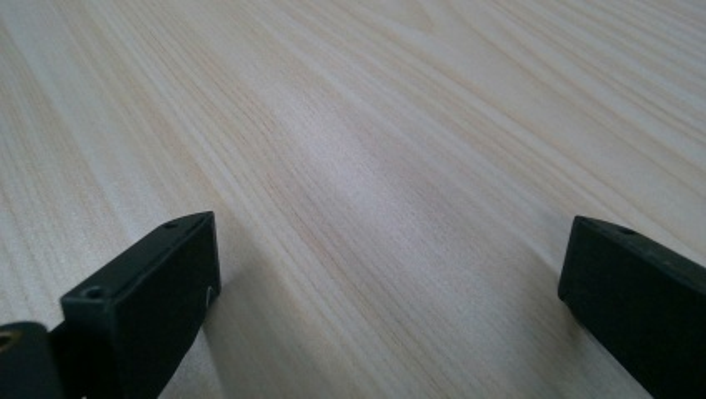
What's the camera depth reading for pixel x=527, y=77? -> about 13.4 centimeters
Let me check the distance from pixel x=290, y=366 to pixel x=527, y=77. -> about 12.7 centimeters
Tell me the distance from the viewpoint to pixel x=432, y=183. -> about 11.4 centimeters
